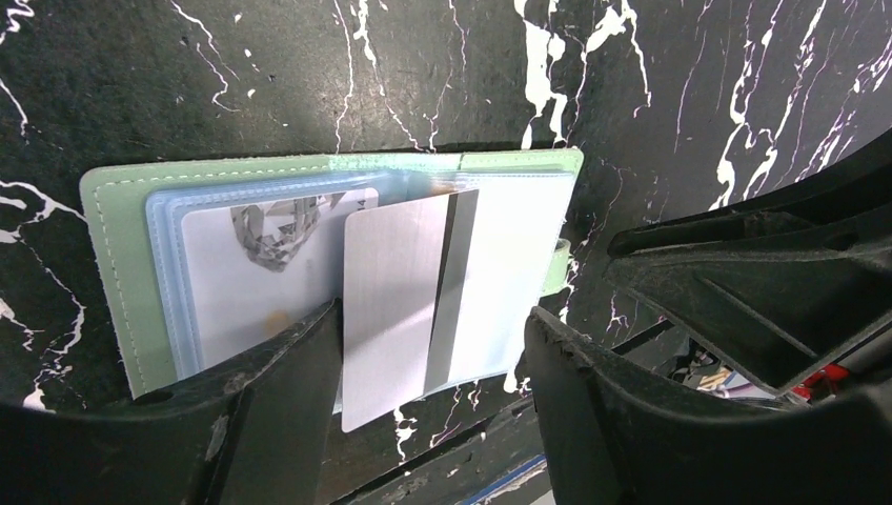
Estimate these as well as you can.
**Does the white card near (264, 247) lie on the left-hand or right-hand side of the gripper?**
Left.

